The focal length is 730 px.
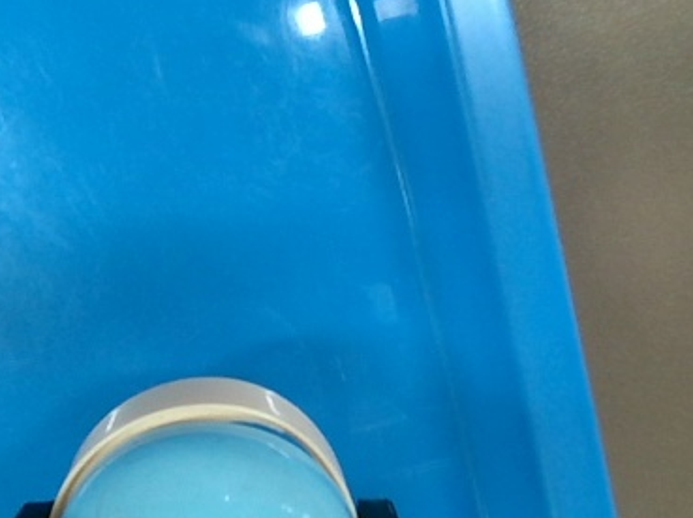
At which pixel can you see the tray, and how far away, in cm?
(25, 151), 16.5 cm

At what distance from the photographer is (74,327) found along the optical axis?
0.570ft

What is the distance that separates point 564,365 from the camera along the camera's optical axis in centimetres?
16.0

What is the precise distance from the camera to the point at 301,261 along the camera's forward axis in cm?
17.7

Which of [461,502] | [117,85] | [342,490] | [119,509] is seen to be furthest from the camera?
[461,502]

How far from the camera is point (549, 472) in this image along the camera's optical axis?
16.4 cm

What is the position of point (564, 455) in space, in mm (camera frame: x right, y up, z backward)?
(46, -42, -163)

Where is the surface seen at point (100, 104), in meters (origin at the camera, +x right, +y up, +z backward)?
(-0.058, 0.036, -0.165)

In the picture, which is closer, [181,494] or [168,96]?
[181,494]

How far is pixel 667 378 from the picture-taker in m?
0.20

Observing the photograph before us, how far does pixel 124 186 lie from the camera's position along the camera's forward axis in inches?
6.65

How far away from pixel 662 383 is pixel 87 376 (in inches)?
5.79

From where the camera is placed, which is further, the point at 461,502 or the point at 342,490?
the point at 461,502

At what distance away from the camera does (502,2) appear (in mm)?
145

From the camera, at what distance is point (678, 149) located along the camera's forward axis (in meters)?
0.19

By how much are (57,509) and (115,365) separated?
0.160 feet

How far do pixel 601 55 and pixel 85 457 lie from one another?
147 millimetres

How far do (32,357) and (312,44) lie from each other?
0.337 feet
